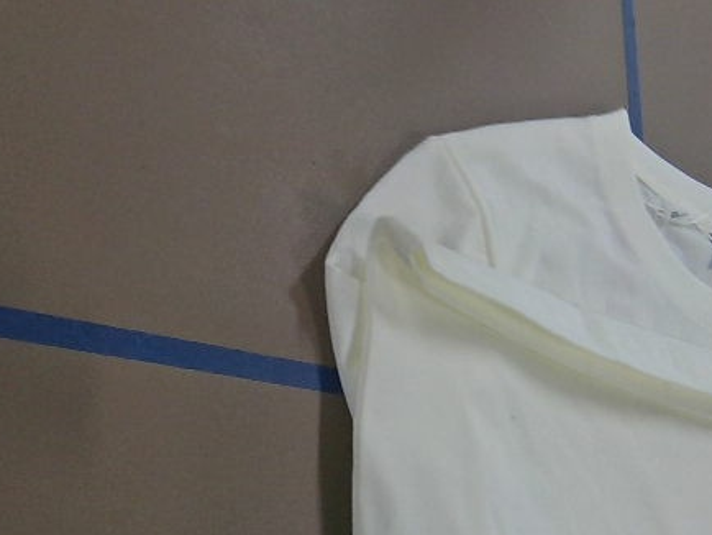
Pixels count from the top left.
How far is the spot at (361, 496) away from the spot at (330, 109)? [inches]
~6 inches
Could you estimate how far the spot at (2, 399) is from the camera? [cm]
~23 centimetres
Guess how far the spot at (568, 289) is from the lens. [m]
~0.37 metres
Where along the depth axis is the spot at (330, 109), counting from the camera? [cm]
~32 centimetres
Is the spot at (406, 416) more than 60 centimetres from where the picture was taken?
no
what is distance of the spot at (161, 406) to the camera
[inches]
~10 inches
